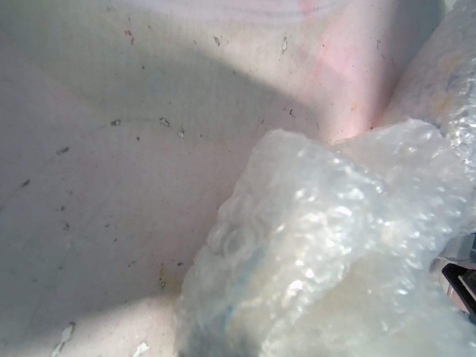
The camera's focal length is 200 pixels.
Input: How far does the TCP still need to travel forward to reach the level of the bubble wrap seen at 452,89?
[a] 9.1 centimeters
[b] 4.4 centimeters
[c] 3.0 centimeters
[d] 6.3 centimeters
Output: [a] 9.1 centimeters
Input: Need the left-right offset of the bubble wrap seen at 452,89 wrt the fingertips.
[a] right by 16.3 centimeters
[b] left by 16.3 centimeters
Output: [a] right by 16.3 centimeters
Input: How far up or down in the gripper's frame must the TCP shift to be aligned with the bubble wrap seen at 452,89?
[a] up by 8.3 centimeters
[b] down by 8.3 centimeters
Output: [a] up by 8.3 centimeters
